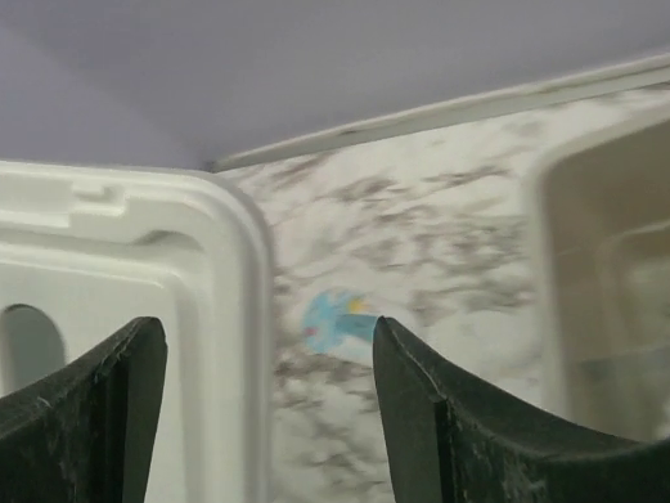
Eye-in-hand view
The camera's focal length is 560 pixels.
Question: I need the depth offset of the surface at (597, 359) relative to the surface at (1, 259), please. [centimeters] Leave out the unit.
Answer: 12.7

Question: For the surface at (50, 322) and the surface at (243, 66), which is farther from the camera?
Answer: surface at (243, 66)

Question: How far from the camera would you say the surface at (102, 85) is (centimeters)? Leave out the unit.
Answer: 90.6

Question: Seen from the camera, which is farther off, the surface at (407, 386) or the surface at (176, 144)?
Answer: surface at (176, 144)

Question: how far between the surface at (102, 85) and the surface at (407, 386)
[centimeters] Leave out the unit.
Answer: 94.8

Question: What is the direct line distance between the surface at (243, 66) and the surface at (1, 259) (centimeters)? Leave out the unit.
Answer: 58.1

